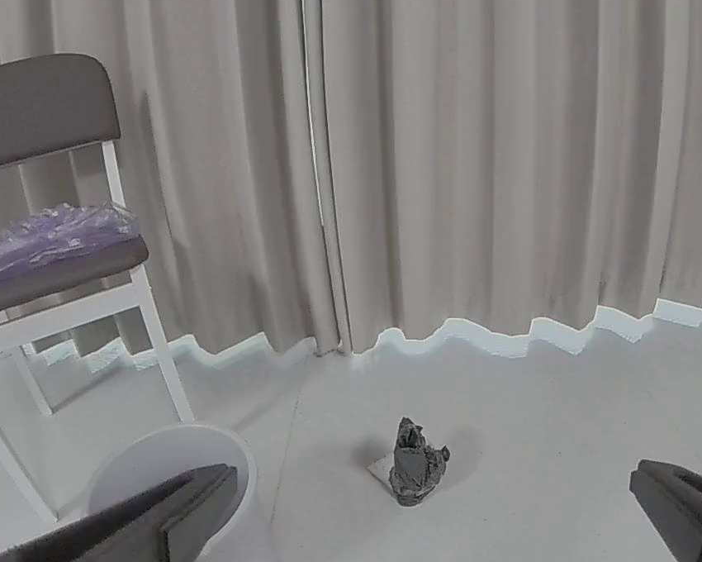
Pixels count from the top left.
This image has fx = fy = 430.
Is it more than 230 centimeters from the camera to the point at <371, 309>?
No.
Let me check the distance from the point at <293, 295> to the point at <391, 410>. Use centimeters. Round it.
~39 centimeters
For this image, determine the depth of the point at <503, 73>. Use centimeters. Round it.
81 centimeters, roughly.
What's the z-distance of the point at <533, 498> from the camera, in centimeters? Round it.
The point at <533, 498> sits about 64 centimeters away.
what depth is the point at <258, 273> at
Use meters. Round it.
That's 1.06 meters.
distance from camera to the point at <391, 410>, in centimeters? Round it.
About 91 centimeters.
